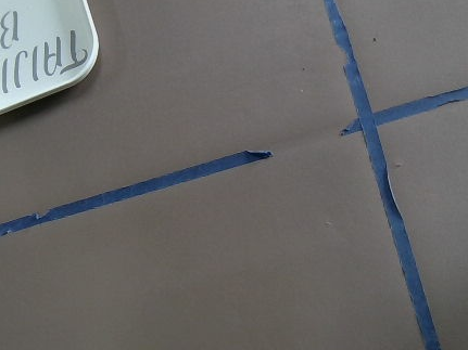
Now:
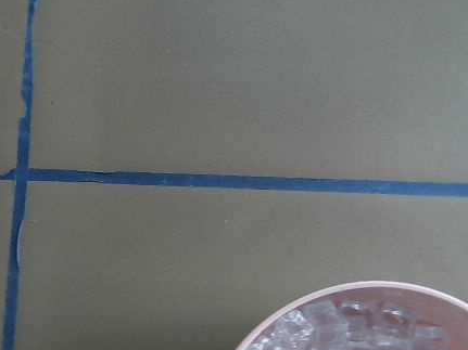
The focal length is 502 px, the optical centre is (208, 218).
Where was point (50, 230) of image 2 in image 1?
[421, 166]
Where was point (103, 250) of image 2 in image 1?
out of view
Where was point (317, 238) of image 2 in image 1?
out of view
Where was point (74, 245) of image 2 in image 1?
[454, 173]
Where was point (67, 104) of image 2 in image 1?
[391, 34]
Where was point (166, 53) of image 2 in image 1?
out of view
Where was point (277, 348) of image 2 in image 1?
out of view
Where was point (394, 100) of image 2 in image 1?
out of view
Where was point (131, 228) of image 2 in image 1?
out of view
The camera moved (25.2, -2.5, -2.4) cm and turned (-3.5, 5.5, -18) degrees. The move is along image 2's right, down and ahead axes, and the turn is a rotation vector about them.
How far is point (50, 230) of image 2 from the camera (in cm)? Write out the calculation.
Match in image 1: (421, 166)
Lens distortion: small
Corrected for the turn = (421, 166) rotated by (3.5, -5.5, 18) degrees = (378, 197)
Shift in x = 378 − 50 = 328 px
Pixels from centre = 378 − 208 = 170 px
Depth = (focal length × move right − pixels from centre × move ahead) ÷ shift = (502 × 25.2 − 170 × (-2.4)) ÷ 328 = (12650.4 − (-408)) ÷ 328 = 13058.4 ÷ 328 = 39.8 cm
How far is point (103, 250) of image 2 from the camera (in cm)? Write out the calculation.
Match in image 1: out of view, so can't triangulate
Depth ≈ 39.5 cm
